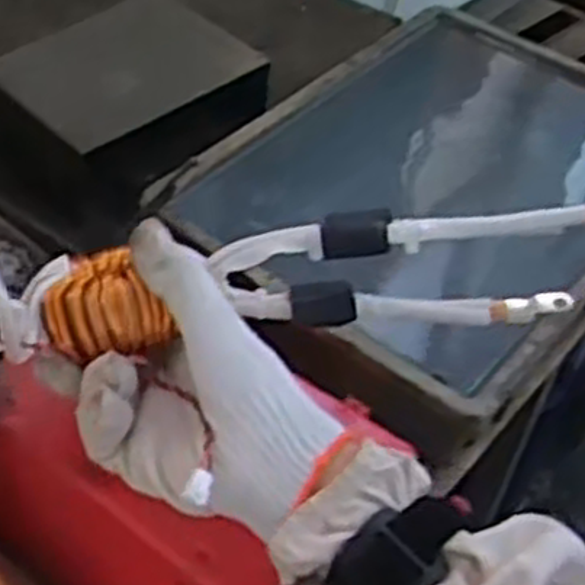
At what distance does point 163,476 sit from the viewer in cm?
48.1

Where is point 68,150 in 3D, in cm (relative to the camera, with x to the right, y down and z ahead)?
(-17.3, -11.0, 81.0)

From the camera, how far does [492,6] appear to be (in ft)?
7.714

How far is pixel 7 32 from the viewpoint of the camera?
1.031 m

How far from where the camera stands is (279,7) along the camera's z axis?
45.37 inches

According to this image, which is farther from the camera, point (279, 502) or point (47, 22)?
point (47, 22)

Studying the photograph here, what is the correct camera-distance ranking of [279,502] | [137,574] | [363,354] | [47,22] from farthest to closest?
1. [47,22]
2. [363,354]
3. [137,574]
4. [279,502]

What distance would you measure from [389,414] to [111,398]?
0.943 ft

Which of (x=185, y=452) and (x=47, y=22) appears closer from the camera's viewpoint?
(x=185, y=452)

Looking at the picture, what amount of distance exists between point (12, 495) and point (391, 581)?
9.23 inches

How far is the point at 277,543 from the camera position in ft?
1.452

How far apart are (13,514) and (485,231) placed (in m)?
0.289

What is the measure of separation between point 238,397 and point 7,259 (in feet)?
0.890

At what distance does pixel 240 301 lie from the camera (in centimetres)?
53.3

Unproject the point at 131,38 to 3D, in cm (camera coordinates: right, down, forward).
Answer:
(-14.0, -22.0, 90.2)

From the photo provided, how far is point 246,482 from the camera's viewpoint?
0.460m

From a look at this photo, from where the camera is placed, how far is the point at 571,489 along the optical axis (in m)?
1.835

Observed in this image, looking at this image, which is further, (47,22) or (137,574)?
(47,22)

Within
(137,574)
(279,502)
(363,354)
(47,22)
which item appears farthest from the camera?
(47,22)

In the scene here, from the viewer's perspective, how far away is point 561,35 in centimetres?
246.9

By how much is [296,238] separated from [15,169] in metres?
0.402

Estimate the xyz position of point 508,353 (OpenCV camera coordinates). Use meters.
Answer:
(0.136, 0.038, 0.690)

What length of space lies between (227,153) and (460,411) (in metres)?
0.277
